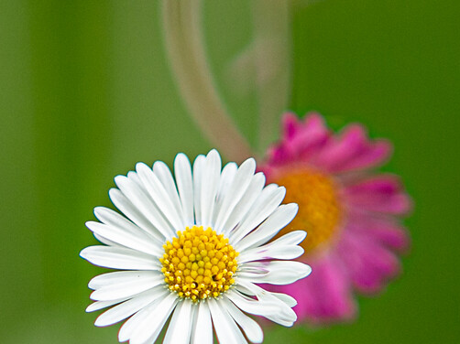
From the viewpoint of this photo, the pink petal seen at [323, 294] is 107 millimetres away.
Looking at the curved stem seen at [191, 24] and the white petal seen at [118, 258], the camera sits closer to the white petal.
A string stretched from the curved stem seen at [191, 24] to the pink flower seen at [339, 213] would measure 26 millimetres.
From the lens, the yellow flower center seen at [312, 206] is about 100 millimetres away.
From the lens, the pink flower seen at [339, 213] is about 105 millimetres away.
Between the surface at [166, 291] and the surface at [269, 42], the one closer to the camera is the surface at [166, 291].
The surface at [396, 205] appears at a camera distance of 105 millimetres.
